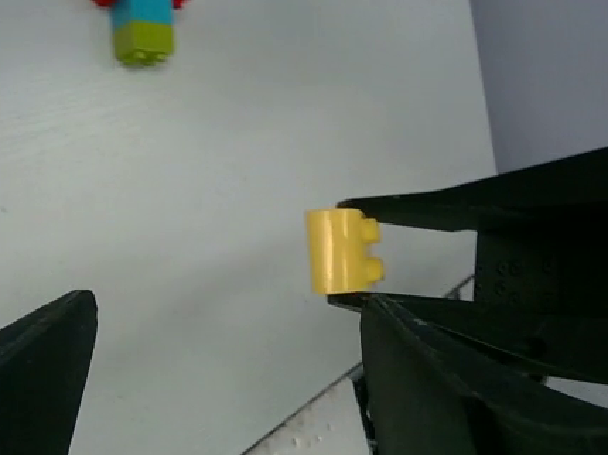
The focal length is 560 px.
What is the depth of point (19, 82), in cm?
34.6
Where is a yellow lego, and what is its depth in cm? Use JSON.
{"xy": [342, 235], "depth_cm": 20.4}
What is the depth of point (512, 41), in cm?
68.7
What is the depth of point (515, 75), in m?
0.70
